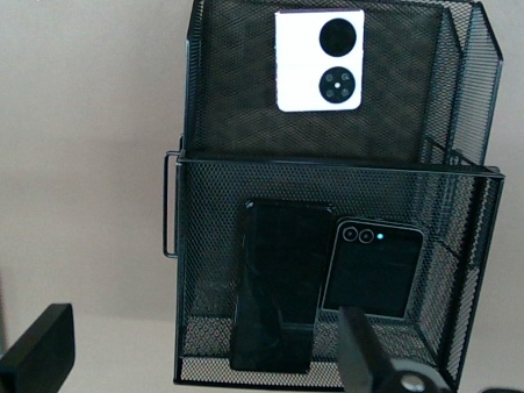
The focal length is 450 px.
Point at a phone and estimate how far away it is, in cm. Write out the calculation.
Pixel: (287, 236)
Edge pixels: (239, 282), (320, 291)
Size in pixels = sqrt((320 - 239)^2 + (291 - 282)^2) = 81 px
Physical size: about 6.8 cm
Depth = focal length * physical size / size in pixels = 450 * 6.8 / 81 = 37.8 cm
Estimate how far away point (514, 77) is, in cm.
47.2
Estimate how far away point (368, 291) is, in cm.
37.1
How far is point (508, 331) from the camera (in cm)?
54.6
